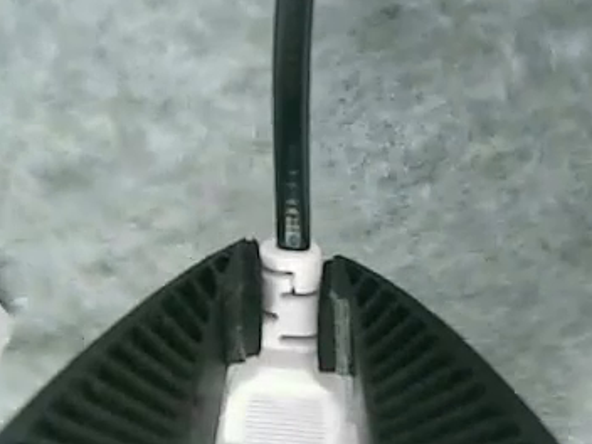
[request] I'd like the distance from the camera to the grey carpet at pixel (545, 83). Reply in plain English.
[reply] The distance between the lens and the grey carpet at pixel (545, 83) is 170 mm.
[request] The spot at pixel (64, 206) or the spot at pixel (157, 359): which one is nearer the camera? Reply in plain English.
[reply] Comparing the spot at pixel (64, 206) with the spot at pixel (157, 359), the nearer to the camera is the spot at pixel (157, 359).
[request] What is the depth value of the spot at pixel (399, 83)? Reply in plain English.
[reply] The camera sees the spot at pixel (399, 83) at a depth of 173 mm.
[request] what's the real distance the grey carpet at pixel (545, 83) to the spot at pixel (64, 206)
Reply in plain English.
[reply] Measured point to point, the grey carpet at pixel (545, 83) and the spot at pixel (64, 206) are 124 mm apart.
[request] How far away does the spot at pixel (37, 73) sit from the point where this was shot? Reply in plain English.
[reply] The spot at pixel (37, 73) is at a depth of 179 mm.
[request] how far away is the spot at pixel (384, 180) from the spot at pixel (37, 73)
Reply in plain English.
[reply] The distance from the spot at pixel (37, 73) to the spot at pixel (384, 180) is 86 mm.
[request] Distance of the spot at pixel (539, 46) from the lens? Reply in plain English.
[reply] The estimated depth of the spot at pixel (539, 46) from the camera is 166 mm.
